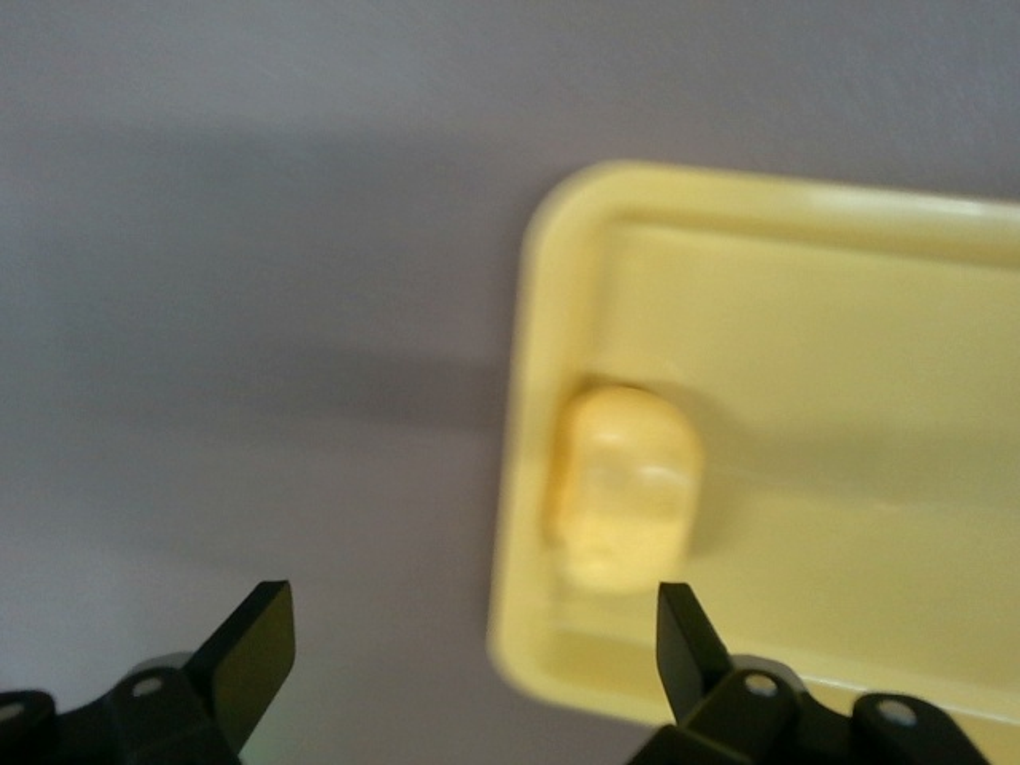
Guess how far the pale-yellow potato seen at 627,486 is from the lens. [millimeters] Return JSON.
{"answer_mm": 251}
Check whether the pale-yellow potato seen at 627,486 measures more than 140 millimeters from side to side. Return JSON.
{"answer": false}
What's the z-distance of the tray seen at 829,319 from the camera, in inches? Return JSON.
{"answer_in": 10}
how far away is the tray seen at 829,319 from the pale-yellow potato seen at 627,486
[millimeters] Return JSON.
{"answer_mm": 106}
